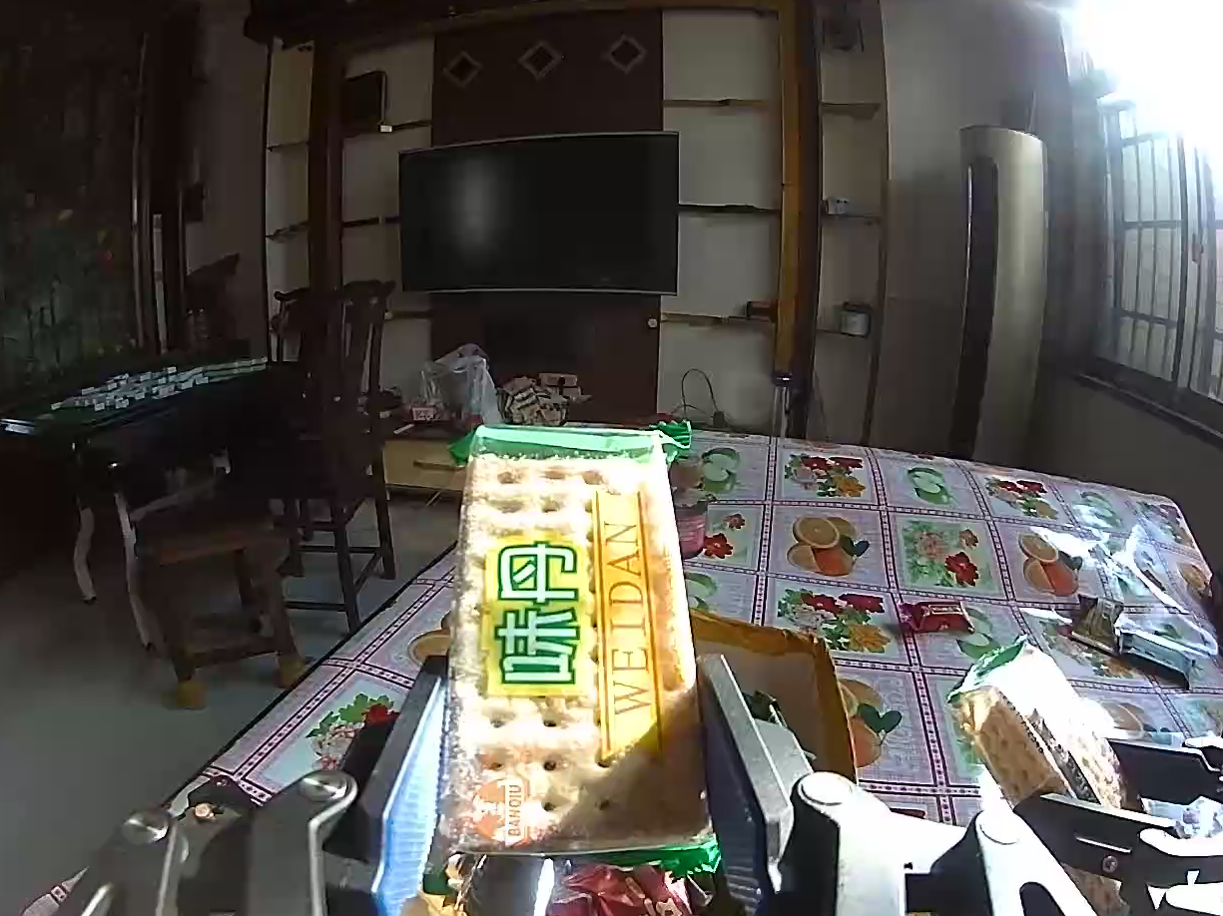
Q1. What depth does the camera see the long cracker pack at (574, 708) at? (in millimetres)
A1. 104 mm

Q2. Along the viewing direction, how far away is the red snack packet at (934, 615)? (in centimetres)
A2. 43 cm

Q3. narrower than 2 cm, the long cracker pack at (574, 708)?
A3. no

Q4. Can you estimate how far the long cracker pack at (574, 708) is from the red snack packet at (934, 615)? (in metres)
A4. 0.44 m

